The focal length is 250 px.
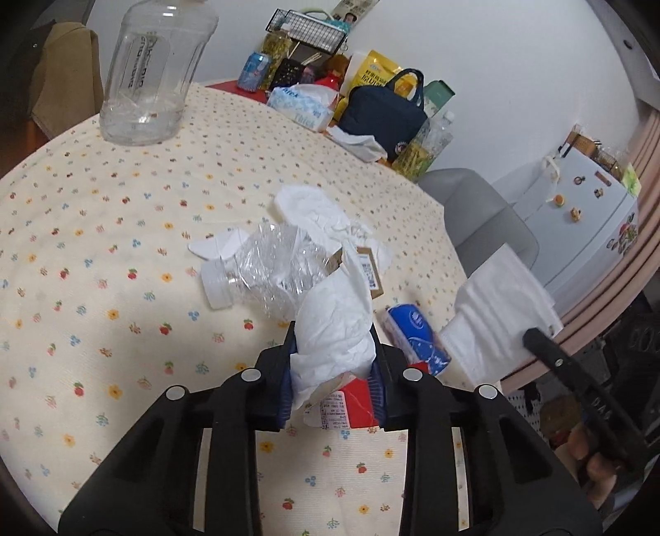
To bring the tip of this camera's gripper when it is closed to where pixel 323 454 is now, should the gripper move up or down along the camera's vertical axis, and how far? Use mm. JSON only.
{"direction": "down", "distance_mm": 82}

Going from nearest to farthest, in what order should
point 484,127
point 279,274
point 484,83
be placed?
point 279,274
point 484,83
point 484,127

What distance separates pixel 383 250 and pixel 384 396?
0.732ft

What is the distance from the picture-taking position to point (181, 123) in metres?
0.279

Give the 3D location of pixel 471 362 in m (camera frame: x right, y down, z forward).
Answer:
(0.124, 0.086, 0.186)

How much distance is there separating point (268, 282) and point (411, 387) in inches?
4.24

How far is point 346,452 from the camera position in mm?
131

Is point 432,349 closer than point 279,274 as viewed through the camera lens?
No

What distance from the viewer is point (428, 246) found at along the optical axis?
41.1 cm

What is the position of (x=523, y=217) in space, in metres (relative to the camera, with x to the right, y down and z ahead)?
(0.941, -0.227, 0.954)

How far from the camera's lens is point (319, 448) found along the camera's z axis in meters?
0.126

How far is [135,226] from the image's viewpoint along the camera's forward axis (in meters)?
0.154

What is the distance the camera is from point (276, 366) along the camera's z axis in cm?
8.4

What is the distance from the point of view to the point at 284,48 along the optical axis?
0.534 metres

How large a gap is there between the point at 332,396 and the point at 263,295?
0.083 m

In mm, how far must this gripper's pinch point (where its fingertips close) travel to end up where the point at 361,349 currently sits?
41

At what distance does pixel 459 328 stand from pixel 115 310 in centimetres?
26.1

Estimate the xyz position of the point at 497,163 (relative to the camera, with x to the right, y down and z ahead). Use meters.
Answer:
(0.816, -0.489, 0.970)

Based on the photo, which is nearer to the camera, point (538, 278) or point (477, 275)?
point (477, 275)

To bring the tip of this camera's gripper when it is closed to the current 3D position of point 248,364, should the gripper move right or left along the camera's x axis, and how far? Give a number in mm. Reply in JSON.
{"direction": "left", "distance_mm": 50}

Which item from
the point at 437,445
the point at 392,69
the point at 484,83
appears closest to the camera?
the point at 437,445

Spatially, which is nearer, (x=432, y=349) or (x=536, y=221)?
(x=432, y=349)

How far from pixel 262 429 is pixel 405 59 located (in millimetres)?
1098

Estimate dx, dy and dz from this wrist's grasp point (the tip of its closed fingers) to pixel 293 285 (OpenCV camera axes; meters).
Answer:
(-0.023, -0.021, 0.030)

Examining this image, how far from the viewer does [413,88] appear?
660mm

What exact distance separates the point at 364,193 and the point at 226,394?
39.0 centimetres

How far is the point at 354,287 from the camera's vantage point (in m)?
0.109
